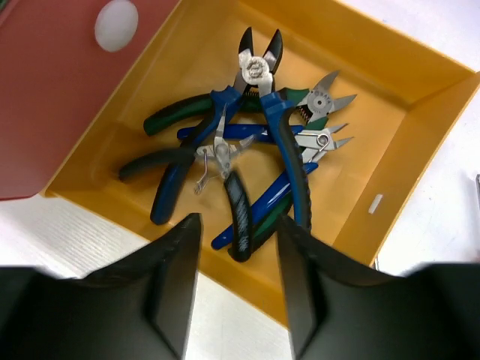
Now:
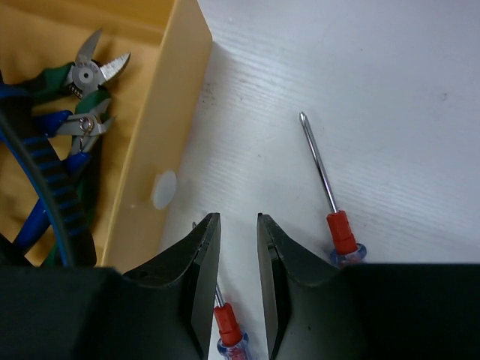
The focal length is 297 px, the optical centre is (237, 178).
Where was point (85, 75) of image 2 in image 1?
[319, 102]
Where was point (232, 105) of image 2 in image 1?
hidden
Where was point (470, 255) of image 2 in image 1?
out of view
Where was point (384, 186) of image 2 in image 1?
out of view
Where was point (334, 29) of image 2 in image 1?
out of view
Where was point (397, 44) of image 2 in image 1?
out of view
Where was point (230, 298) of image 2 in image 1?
hidden
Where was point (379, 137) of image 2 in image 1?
out of view
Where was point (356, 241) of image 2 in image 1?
out of view
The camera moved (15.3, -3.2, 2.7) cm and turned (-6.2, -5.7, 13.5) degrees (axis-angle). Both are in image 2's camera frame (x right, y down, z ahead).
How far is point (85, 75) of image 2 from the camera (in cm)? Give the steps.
In image 1: (319, 102)
Lens distortion: small
With the camera's turn undone = (319, 102) rotated by (6.2, 5.7, -13.5) degrees = (330, 42)
Shift in x = 330 − 85 = 245 px
Pixels from centre = 330 − 237 = 93 px
Depth = (focal length × move right − pixels from centre × move ahead) ÷ shift = (297 × 15.3 − 93 × 2.7) ÷ 245 = (4544.1 − 251.1) ÷ 245 = 4293 ÷ 245 = 17.5 cm
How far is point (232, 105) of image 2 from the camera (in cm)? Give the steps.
In image 1: hidden, so can't triangulate
Estimated depth ≈ 18.0 cm
